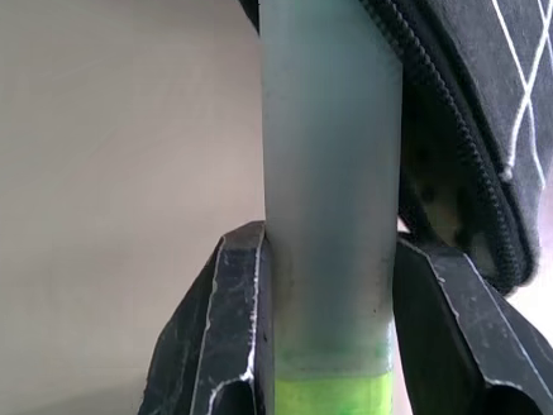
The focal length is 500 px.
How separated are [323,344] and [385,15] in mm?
58

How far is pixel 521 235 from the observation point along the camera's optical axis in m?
0.102

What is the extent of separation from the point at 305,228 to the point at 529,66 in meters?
0.069

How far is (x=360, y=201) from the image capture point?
8.6 centimetres

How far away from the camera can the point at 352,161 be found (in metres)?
0.083

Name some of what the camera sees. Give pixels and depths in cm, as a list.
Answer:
- highlighter (328,199): 8.5 cm

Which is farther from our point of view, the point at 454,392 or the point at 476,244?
the point at 476,244

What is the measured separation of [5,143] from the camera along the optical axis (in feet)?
0.394

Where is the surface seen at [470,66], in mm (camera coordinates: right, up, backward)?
(34, 24, -85)

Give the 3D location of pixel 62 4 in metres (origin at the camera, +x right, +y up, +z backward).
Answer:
(-0.052, 0.050, -0.120)

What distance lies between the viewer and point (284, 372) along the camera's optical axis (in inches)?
3.77

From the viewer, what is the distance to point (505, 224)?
9.8 centimetres

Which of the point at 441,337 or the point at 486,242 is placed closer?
the point at 441,337

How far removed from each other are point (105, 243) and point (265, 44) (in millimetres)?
76

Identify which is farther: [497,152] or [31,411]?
[31,411]

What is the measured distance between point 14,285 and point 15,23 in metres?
0.064

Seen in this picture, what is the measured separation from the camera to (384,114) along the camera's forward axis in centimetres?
8.3

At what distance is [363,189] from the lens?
3.35 inches
